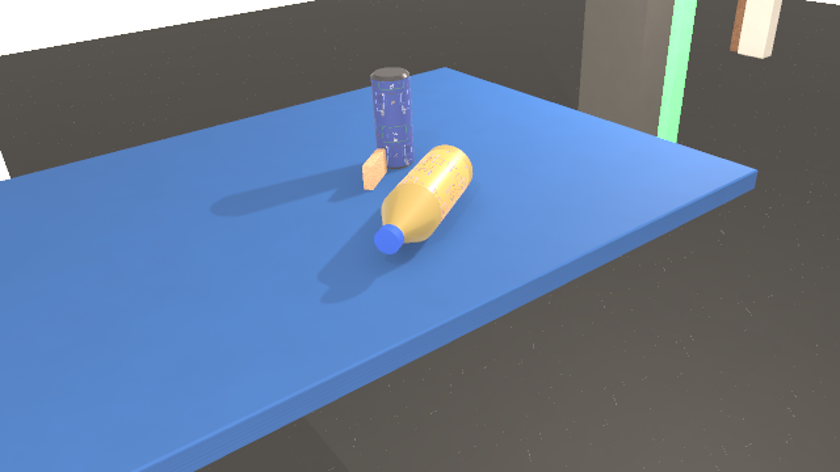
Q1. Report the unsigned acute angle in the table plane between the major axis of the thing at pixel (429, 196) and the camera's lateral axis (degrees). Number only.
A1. 68

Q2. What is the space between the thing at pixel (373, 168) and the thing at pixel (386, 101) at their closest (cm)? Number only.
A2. 0.7

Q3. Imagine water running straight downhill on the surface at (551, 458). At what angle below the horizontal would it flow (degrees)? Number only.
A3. 0

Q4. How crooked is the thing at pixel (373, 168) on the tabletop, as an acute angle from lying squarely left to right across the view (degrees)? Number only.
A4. 74

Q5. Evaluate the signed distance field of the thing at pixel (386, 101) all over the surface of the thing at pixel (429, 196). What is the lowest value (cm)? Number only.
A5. 7.4

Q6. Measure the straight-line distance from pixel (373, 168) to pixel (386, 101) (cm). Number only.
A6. 9.4

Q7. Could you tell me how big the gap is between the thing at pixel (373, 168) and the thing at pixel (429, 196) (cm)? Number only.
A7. 6.6

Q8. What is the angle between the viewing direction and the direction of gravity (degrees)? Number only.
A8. 60

